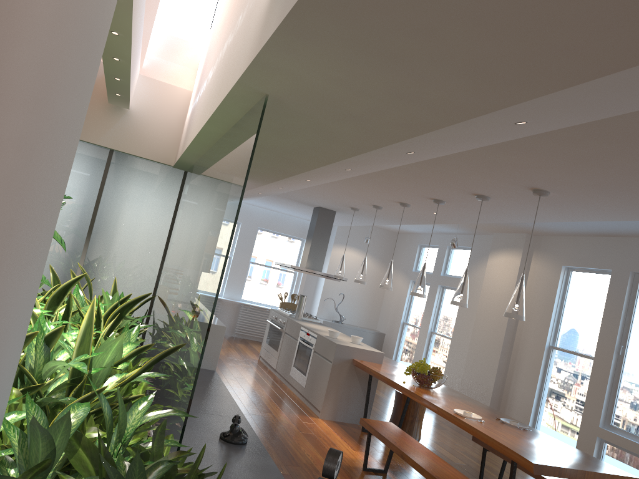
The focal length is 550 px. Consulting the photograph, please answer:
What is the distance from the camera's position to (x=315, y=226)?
27.3ft

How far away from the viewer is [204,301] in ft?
8.95

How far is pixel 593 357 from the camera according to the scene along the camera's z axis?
6156 millimetres

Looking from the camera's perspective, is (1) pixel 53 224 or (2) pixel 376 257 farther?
(2) pixel 376 257

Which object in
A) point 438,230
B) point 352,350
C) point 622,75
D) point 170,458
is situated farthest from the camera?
point 438,230

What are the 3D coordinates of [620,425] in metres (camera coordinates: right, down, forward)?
(3.08, 1.90, 5.67)

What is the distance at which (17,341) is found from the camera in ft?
5.36

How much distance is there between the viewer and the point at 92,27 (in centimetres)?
165

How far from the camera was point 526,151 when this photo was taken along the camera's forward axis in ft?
10.9

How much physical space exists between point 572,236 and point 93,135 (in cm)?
559

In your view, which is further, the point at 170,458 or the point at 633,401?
the point at 633,401

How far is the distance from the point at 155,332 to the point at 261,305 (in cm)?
613

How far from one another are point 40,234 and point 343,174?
11.7 ft

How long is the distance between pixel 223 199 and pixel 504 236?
5.75m

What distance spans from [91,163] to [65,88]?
14.2 ft

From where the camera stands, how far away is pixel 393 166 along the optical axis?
4445 mm

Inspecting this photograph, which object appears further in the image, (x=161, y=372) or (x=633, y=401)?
(x=633, y=401)

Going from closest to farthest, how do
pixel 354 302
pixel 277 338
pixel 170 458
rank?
pixel 170 458 → pixel 277 338 → pixel 354 302

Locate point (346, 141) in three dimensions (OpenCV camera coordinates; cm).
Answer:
(15, -54, 308)

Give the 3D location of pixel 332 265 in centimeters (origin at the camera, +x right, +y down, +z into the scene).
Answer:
(25, 50, 1067)

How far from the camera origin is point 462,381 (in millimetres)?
7900

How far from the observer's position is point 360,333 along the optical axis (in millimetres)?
10437

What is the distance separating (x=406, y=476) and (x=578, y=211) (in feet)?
8.79
